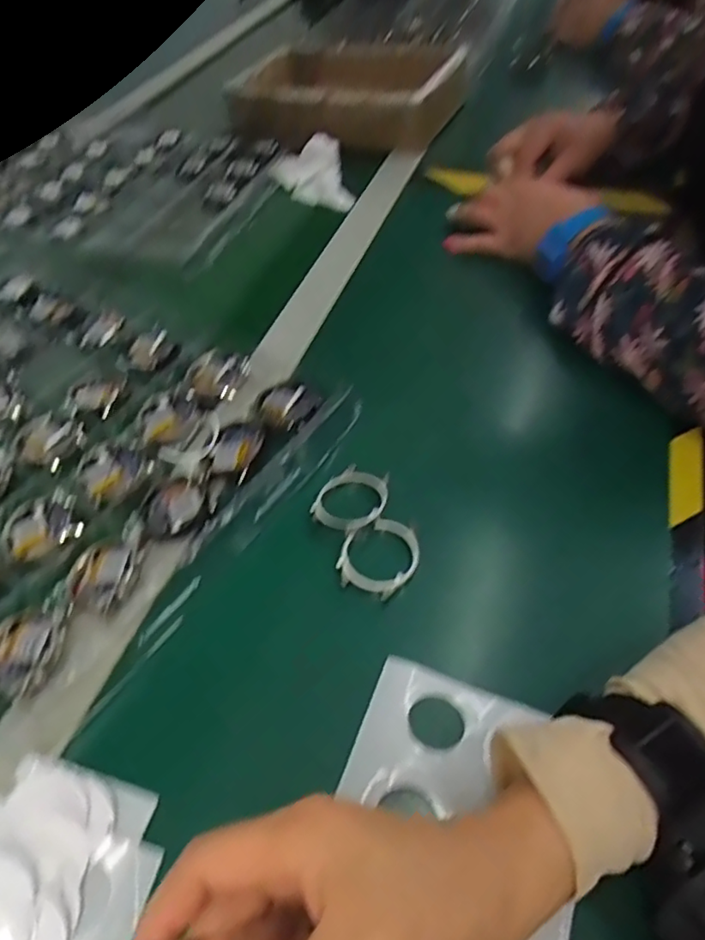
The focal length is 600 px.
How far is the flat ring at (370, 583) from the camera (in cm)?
36.0
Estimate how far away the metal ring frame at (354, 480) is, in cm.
38.4
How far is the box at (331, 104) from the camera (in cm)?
74.7
